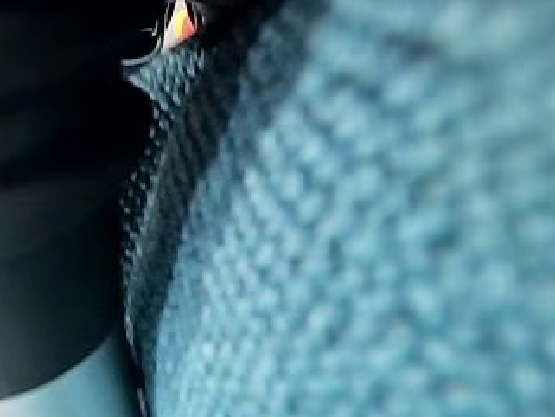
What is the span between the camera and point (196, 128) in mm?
71

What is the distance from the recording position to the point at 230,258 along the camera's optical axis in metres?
0.067

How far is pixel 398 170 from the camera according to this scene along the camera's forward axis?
0.181 feet

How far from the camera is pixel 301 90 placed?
6.1 centimetres

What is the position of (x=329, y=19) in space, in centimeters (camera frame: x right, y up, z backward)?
(0.5, 2.1, -5.9)

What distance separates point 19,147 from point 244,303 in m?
0.032

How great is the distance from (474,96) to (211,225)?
1.33 inches

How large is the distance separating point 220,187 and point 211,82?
0.047ft

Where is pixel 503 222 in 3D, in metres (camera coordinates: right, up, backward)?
(0.019, -0.001, -0.051)

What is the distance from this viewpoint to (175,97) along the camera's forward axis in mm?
76

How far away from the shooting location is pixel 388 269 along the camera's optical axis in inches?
2.16

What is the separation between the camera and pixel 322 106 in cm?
5.9

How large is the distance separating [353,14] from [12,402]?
0.063 metres

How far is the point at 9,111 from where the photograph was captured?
4.9cm

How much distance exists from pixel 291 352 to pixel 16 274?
3.3 centimetres

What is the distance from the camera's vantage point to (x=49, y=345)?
64 millimetres

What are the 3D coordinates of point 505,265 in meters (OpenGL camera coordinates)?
(0.019, -0.005, -0.050)

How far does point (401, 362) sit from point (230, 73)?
0.128ft
